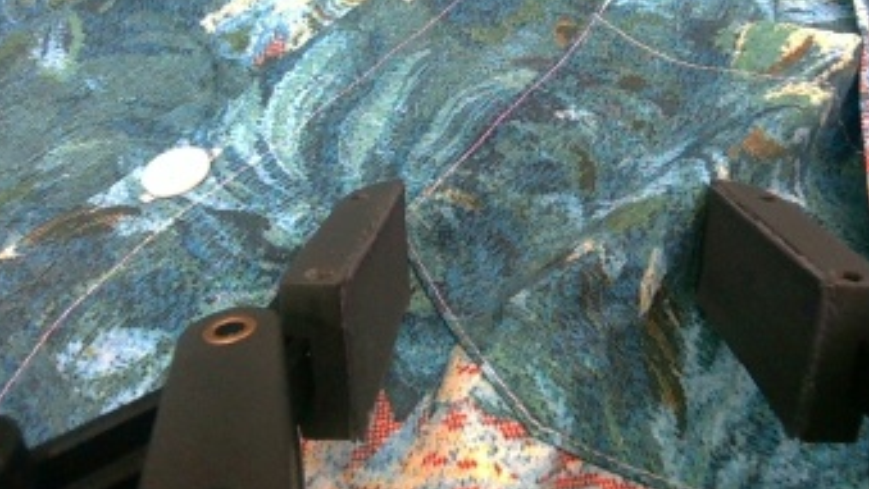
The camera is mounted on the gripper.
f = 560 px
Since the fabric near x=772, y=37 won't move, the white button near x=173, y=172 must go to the right in the image to meet it.
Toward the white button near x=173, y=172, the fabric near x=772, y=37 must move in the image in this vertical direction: down.
